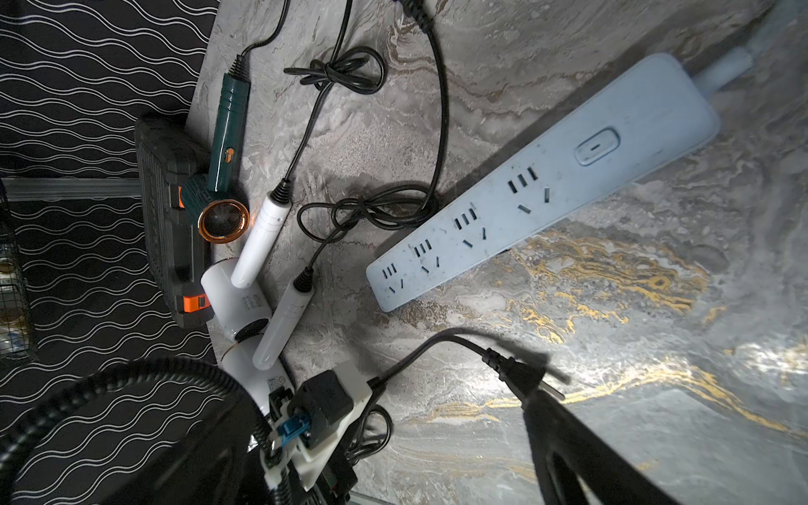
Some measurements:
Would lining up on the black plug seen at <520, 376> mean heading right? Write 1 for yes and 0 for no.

1

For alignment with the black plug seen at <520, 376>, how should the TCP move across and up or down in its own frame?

right: 3.5 in; down: 3.0 in

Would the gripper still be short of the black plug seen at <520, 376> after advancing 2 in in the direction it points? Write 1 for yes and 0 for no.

1

